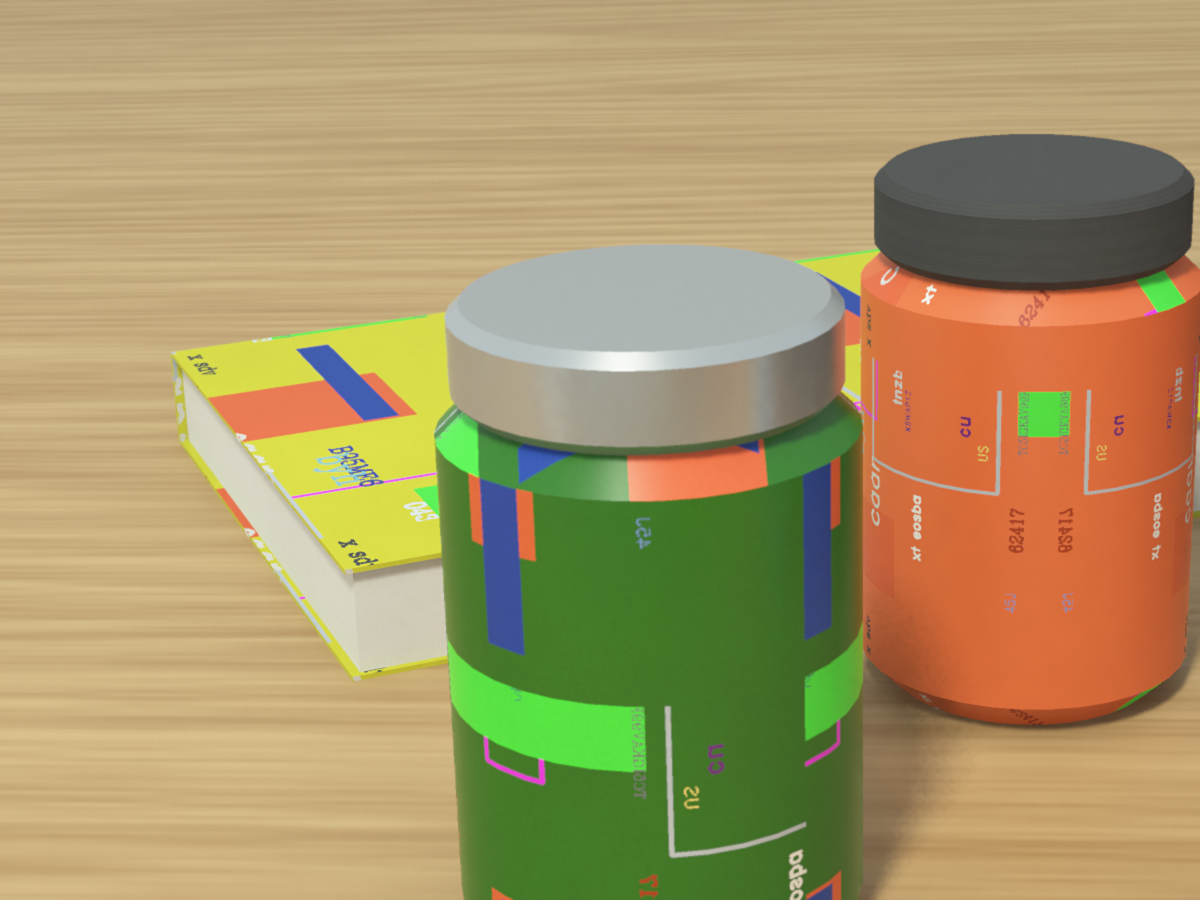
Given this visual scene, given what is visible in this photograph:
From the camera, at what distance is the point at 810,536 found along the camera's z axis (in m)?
0.362

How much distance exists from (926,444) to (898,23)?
0.679m

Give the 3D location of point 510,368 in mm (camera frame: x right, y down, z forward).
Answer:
(-12, -11, 354)

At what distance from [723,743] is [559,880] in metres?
0.033

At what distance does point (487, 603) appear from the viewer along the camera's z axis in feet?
1.206

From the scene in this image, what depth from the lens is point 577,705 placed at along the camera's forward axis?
1.193 feet

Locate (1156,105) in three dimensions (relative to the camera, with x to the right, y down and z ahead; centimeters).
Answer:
(20.4, -12.6, 93.4)

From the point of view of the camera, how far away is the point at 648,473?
352 mm

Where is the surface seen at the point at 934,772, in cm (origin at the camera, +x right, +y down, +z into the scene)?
(5.9, 5.7, 44.9)

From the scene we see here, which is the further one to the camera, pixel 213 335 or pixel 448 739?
pixel 213 335

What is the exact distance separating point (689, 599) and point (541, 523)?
0.91 inches

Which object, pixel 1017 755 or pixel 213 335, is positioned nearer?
pixel 1017 755

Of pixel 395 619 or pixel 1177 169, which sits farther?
pixel 395 619

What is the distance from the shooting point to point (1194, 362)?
45.2cm

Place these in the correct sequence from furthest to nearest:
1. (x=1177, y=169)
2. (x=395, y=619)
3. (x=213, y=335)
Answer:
(x=213, y=335) → (x=395, y=619) → (x=1177, y=169)

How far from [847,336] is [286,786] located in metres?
0.213

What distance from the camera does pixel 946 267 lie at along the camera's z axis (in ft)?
1.437

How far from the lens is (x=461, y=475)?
14.37 inches

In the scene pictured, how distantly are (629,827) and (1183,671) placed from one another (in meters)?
0.158

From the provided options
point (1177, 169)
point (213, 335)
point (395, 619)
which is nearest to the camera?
point (1177, 169)

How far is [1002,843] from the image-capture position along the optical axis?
424 mm

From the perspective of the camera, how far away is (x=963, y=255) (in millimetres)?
435

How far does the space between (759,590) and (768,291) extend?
4.5cm
